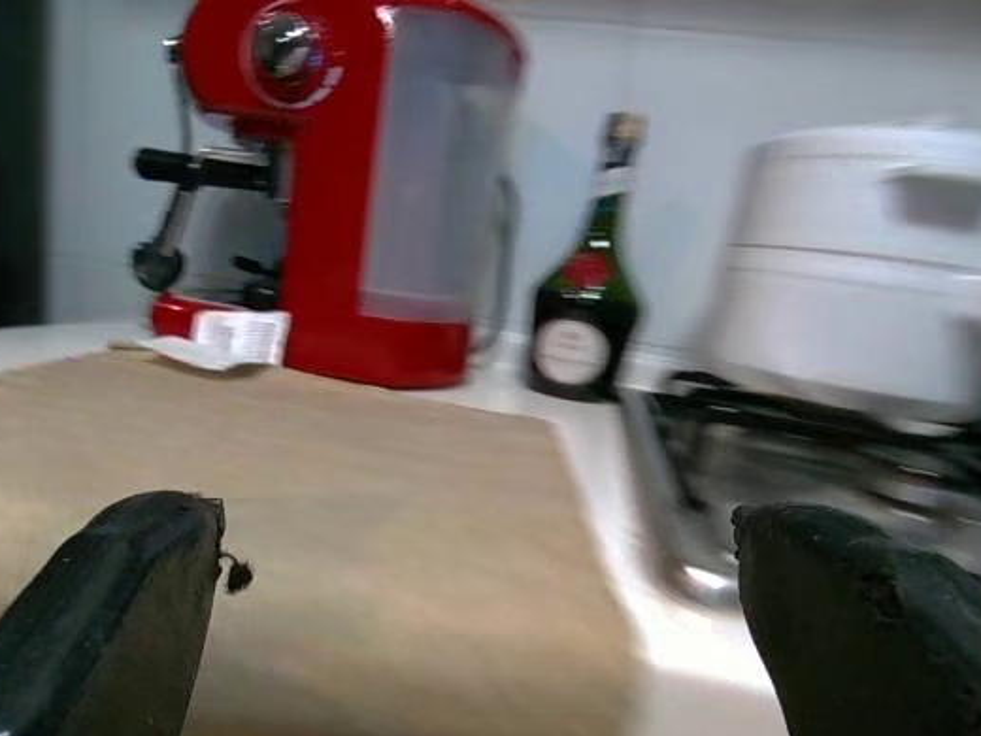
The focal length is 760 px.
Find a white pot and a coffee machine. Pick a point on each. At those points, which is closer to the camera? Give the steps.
White pot: pixel (897, 340), depth ≈ 46.7 cm
Coffee machine: pixel (368, 108), depth ≈ 54.0 cm
Depths: 46.7 < 54.0
Closer to the camera: white pot
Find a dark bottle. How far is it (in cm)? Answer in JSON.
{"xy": [585, 302], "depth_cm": 62.8}
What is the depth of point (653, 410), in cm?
54.4
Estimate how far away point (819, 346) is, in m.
0.482
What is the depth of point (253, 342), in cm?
57.1
